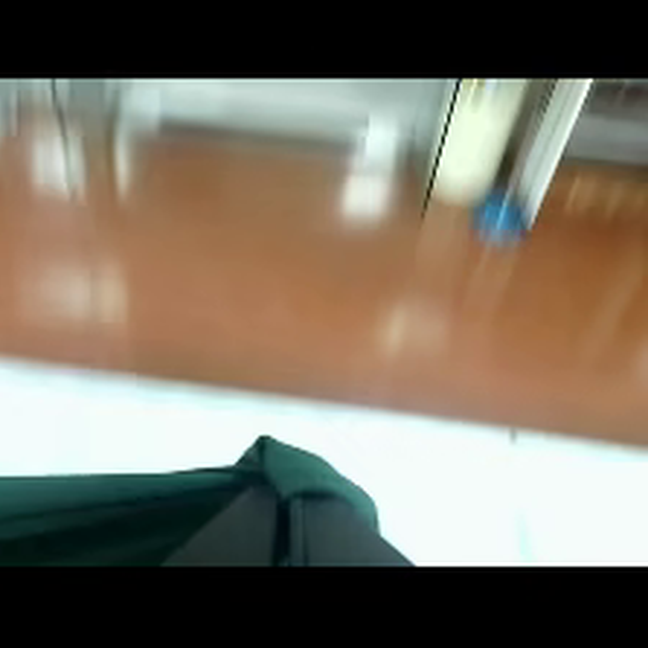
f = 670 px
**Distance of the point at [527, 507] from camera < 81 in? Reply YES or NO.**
YES.

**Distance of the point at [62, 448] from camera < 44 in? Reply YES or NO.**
YES.

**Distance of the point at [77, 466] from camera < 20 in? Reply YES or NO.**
NO.

